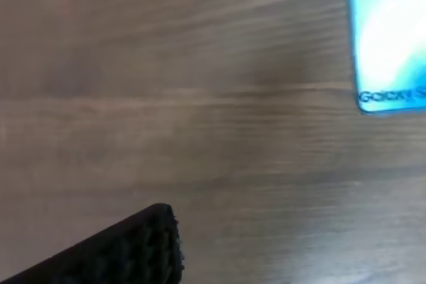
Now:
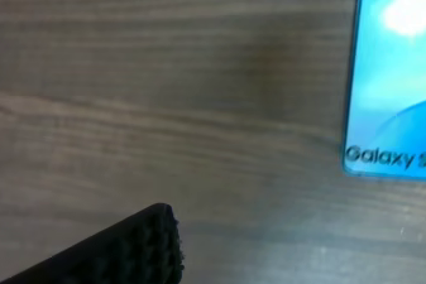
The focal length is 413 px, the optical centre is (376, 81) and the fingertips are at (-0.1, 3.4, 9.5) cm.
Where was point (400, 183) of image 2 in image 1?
[406, 115]
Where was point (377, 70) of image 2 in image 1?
[372, 28]
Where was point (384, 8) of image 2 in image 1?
out of view
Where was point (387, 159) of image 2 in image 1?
[392, 97]
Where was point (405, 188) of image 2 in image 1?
[411, 118]
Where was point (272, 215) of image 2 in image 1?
[310, 160]
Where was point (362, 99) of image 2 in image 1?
[364, 53]
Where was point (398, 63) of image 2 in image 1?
[388, 21]
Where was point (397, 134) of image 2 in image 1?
[396, 75]
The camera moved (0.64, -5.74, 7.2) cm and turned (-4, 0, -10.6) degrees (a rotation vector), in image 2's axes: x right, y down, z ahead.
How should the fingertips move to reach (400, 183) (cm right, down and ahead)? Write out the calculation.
Same point in image 1: (406, 115)
Lens distortion: small
Without the rotation = (406, 115) rotated by (4, 0, 10.6) degrees = (402, 91)
Parallax in y = 91 - 183 = -92 px
Pixels from centre = 91 - 81 = 10 px
Depth = (focal length · move down - pixels from centre · move ahead) / parallax = (413 · (-5.74) - 10 · 7.2) / (-92) = (-2370.62 - 72) / (-92) = -2442.62 / (-92) = 26.6 cm
Right of the camera = (x - centre x) · depth / focal length = (400 - 376) · 26.6 / 413 = 1.5 cm
Down from the camera = (y - centre y) · depth / focal length = (183 - 81) · 26.6 / 413 = 6.6 cm
From the fingertips = (right, down, depth) - fingertips = (1.5, 6.6, 26.6) - (-0.1, 3.4, 9.5) = (1.6, 3.2, 17.1) cm
If I closed now, would that point be between the fingertips? no
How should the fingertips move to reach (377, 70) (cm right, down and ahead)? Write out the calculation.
Same point in image 1: (372, 28)
Lens distortion: small
Without the rotation = (372, 28) rotated by (4, 0, 10.6) degrees = (385, -1)
Parallax in y = -1 - 70 = -71 px
Pixels from centre = -1 - 81 = -82 px
Depth = (focal length · move down - pixels from centre · move ahead) / parallax = (413 · (-5.74) - (-82) · 7.2) / (-71) = (-2370.62 - (-590.4)) / (-71) = -1780.22 / (-71) = 25.1 cm
Right of the camera = (x - centre x) · depth / focal length = (377 - 376) · 25.1 / 413 = 0.1 cm
Down from the camera = (y - centre y) · depth / focal length = (70 - 81) · 25.1 / 413 = -0.7 cm
From the fingertips = (right, down, depth) - fingertips = (0.1, -0.7, 25.1) - (-0.1, 3.4, 9.5) = (0.2, -4.1, 15.6) cm
If I closed now, would that point be between the fingertips? no
